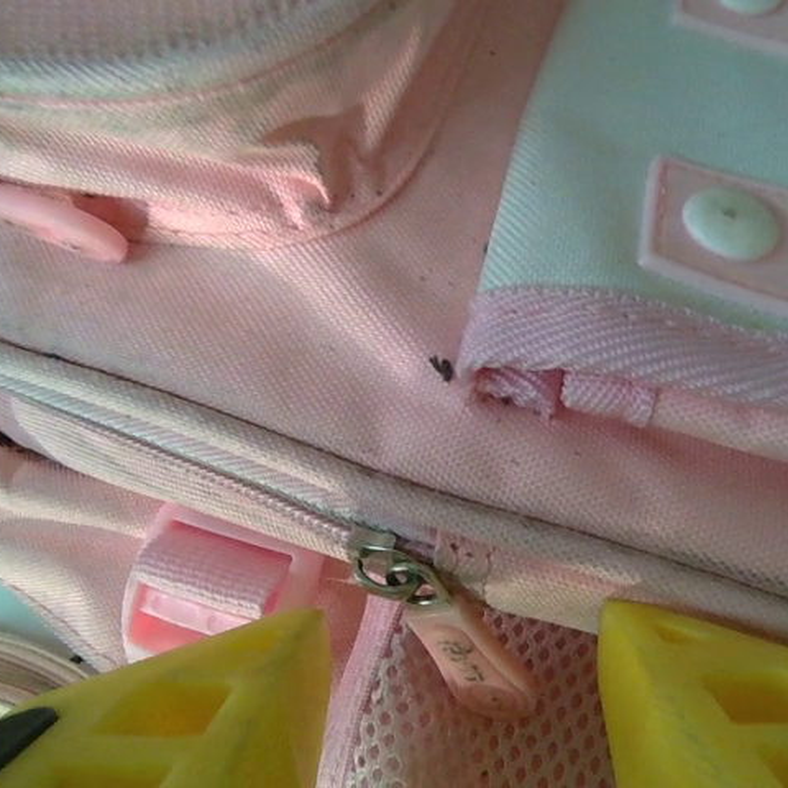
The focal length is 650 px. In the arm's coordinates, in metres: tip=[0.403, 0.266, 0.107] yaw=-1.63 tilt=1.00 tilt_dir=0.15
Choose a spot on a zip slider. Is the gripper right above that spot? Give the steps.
Zip slider: at (486, 677)
Spot straight below the gripper: (462, 640)
Offset right in the image ≈ 0.001 m
Offset up in the image ≈ -0.005 m
Image right, in the arm's axes = (cos(yaw), sin(yaw)) = (cos(-1.63), sin(-1.63)) = (-0.059, -0.998)
Image up, in the arm's axes = (-sin(yaw), cos(yaw)) = (0.998, -0.059)
Move = offset right × image right + offset up × image up = 0.001 × (-0.059, -0.998) + (-0.005) × (0.998, -0.059) = (-0.005, -0.001) m
New position = tip + move = (0.403, 0.266) + (-0.005, -0.001) = (0.398, 0.265) m
Length of the move = √((-0.005)² + (-0.001)²) = 0.005 m
Lined up (within 0.02 m)? 0.005 < 0.02, so yes
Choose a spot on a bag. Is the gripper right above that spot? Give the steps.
Bag: at (755, 483)
Spot straight below the gripper: (462, 640)
Offset right in the image ≈ 0.043 m
Offset up in the image ≈ 0.017 m
Image right, in the arm's axes = (cos(yaw), sin(yaw)) = (cos(-1.63), sin(-1.63)) = (-0.059, -0.998)
Image up, in the arm's axes = (-sin(yaw), cos(yaw)) = (0.998, -0.059)
Move = offset right × image right + offset up × image up = 0.043 × (-0.059, -0.998) + 0.017 × (0.998, -0.059) = (0.014, -0.044) m
New position = tip + move = (0.403, 0.266) + (0.014, -0.044) = (0.417, 0.222) m
Length of the move = √(0.014² + (-0.044)²) = 0.046 m
Lined up (within 0.02 m)? 0.046 ≥ 0.02, so no
